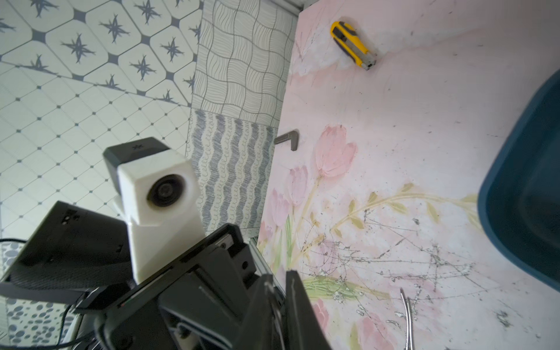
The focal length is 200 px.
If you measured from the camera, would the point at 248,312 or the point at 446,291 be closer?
the point at 248,312
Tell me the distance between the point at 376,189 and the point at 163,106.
525 mm
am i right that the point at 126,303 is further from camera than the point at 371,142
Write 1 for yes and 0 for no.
0
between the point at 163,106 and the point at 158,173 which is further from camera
the point at 163,106
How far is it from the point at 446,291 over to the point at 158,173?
332 mm
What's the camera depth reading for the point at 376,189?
326 mm
